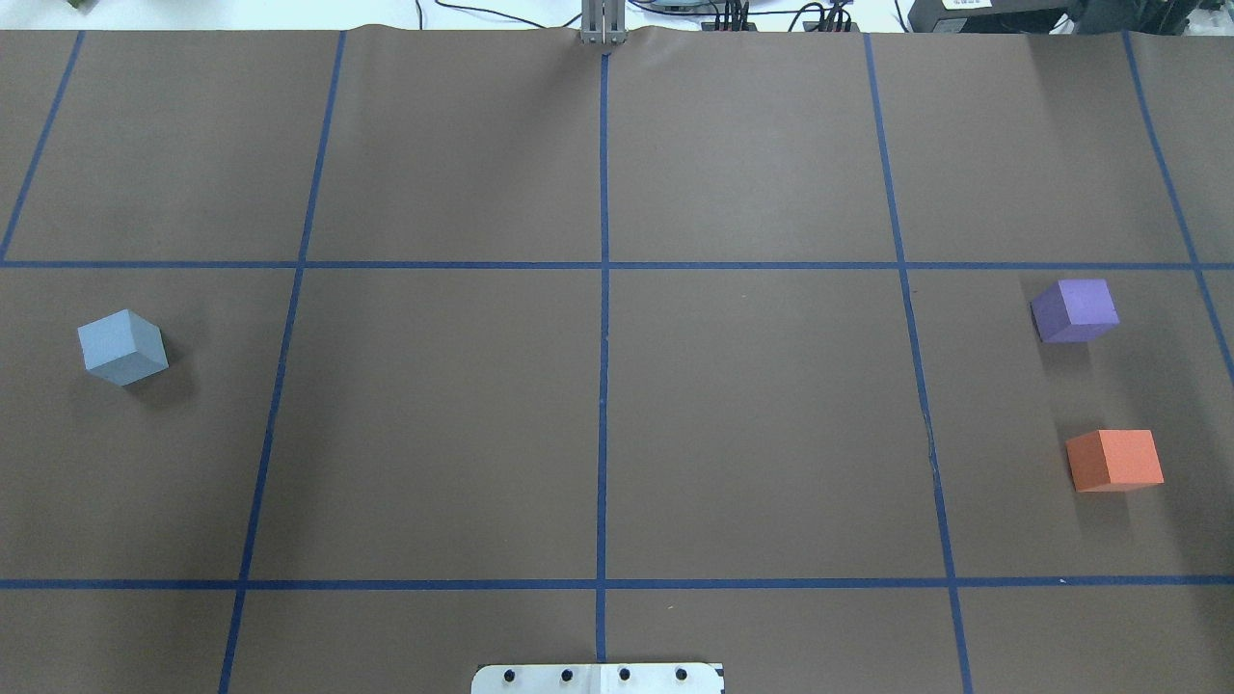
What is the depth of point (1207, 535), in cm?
78.8
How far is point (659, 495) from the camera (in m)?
0.795
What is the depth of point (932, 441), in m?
0.819
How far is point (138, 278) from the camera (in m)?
0.888
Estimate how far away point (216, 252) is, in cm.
89.9
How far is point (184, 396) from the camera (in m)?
0.824
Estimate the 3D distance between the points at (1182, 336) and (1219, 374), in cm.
6.1
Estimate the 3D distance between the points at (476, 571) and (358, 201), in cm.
52.9
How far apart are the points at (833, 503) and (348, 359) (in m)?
0.627
